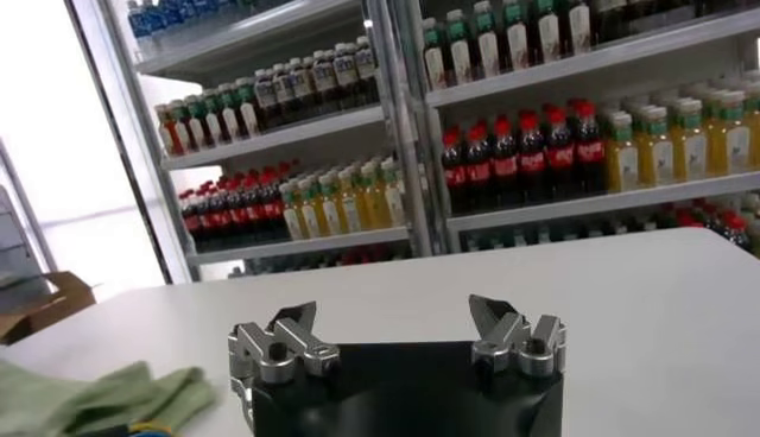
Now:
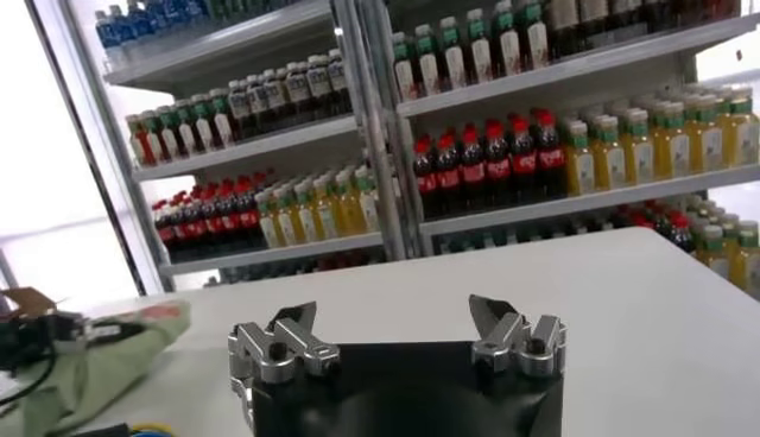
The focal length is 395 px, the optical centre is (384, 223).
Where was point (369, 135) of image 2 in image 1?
[397, 127]
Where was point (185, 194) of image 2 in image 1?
[212, 183]
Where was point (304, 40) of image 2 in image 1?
[331, 28]
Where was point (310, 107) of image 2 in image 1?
[336, 96]
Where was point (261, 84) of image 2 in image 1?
[287, 73]
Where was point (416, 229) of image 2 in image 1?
[443, 224]
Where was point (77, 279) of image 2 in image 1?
[111, 265]
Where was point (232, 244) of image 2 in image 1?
[256, 234]
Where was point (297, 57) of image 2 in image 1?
[324, 45]
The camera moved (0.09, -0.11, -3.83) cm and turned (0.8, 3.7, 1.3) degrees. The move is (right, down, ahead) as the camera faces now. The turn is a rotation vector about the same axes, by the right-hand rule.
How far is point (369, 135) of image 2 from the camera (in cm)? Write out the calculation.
Same point in image 1: (397, 127)
Lens distortion: small
Corrected for the turn = (397, 127) rotated by (-0.8, -3.7, -1.3) degrees = (369, 133)
Parallax in y = 133 - 135 = -2 px, too small to triangulate
Estimated depth ~ 112.1 cm
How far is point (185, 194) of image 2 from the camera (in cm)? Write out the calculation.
Same point in image 1: (212, 183)
Lens distortion: small
Corrected for the turn = (212, 183) rotated by (-0.8, -3.7, -1.3) degrees = (180, 192)
Parallax in x = 180 - 185 = -5 px, too small to triangulate
Estimated depth ~ 152.1 cm
